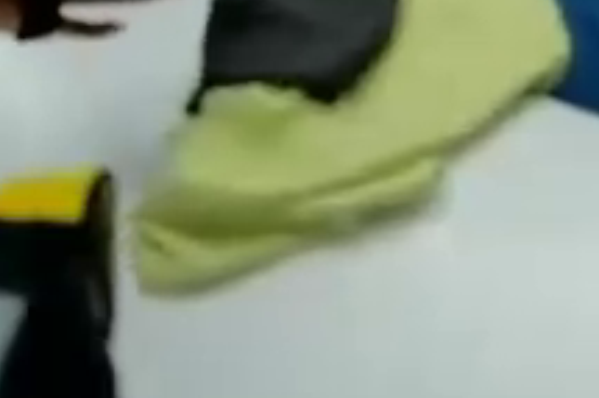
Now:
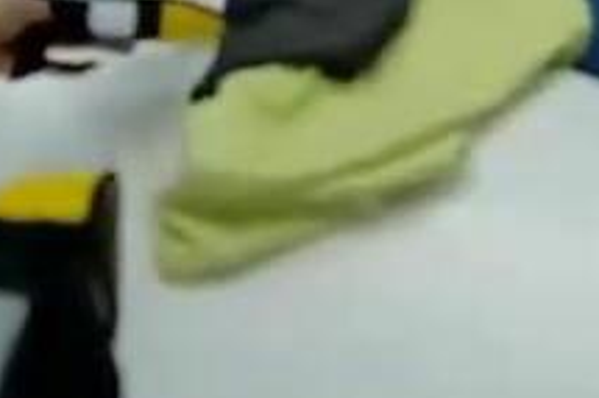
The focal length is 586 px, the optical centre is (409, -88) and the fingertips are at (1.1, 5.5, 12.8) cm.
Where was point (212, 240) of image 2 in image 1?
[192, 254]
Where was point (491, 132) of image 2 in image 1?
[466, 156]
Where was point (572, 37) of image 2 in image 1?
[551, 64]
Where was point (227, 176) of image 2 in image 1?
[208, 191]
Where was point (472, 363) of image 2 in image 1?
[443, 378]
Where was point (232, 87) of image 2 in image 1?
[215, 105]
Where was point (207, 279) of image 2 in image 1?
[187, 292]
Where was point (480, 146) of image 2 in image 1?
[455, 170]
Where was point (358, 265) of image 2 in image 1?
[337, 281]
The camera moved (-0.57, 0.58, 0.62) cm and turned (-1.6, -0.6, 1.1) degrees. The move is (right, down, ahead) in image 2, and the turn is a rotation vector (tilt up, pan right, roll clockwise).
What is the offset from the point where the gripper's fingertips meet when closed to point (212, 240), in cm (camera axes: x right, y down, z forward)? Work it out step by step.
Same point in image 1: (192, 254)
Lens distortion: too large to triangulate
Estimated depth ≈ 25.4 cm
Right of the camera ≈ -10.1 cm
Down from the camera ≈ 16.9 cm
From the fingertips = (right, down, depth) - fingertips = (-10.1, 16.9, 25.4) - (1.1, 5.5, 12.8) = (-11.2, 11.4, 12.6) cm
Would closing now pinch that exact spot? no
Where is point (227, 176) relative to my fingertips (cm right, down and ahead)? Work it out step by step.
Same point in image 1: (208, 191)
Lens distortion: too large to triangulate
Estimated depth ≈ 25.7 cm
Right of the camera ≈ -8.9 cm
Down from the camera ≈ 13.0 cm
From the fingertips = (right, down, depth) - fingertips = (-8.9, 13.0, 25.7) - (1.1, 5.5, 12.8) = (-10.0, 7.5, 12.9) cm
Would closing now pinch that exact spot? no
